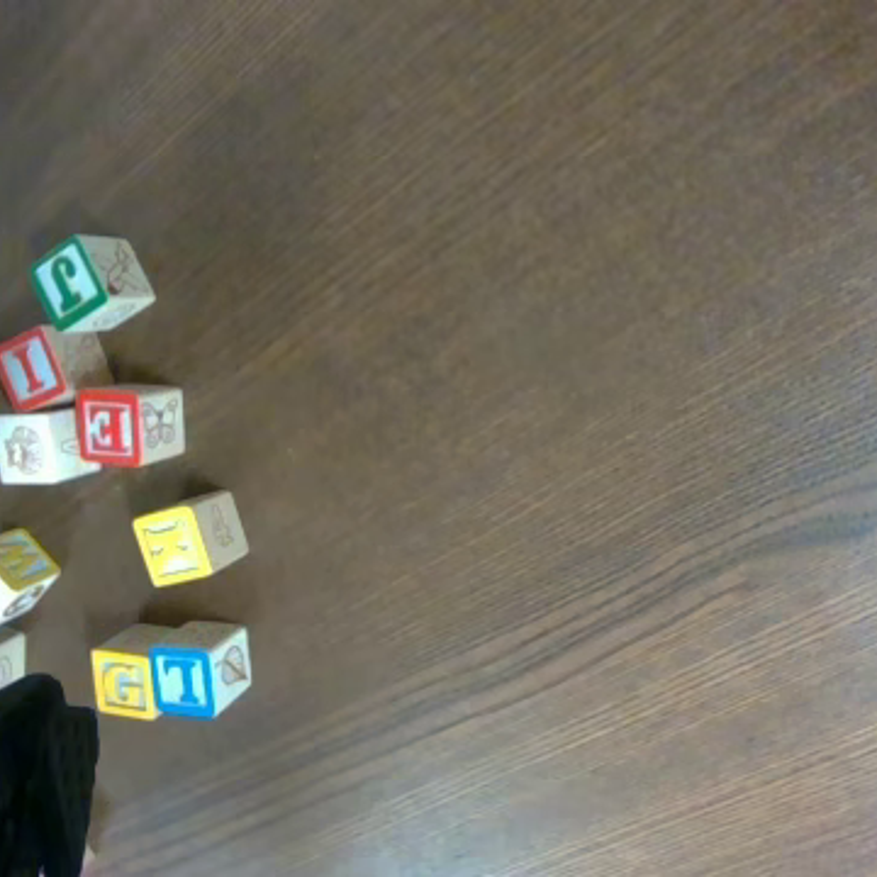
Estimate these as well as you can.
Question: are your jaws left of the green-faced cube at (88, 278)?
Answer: no

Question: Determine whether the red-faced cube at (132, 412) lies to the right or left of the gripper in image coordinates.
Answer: left

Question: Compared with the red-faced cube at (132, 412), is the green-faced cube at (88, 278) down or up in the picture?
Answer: up

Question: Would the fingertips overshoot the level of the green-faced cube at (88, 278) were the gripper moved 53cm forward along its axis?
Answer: yes

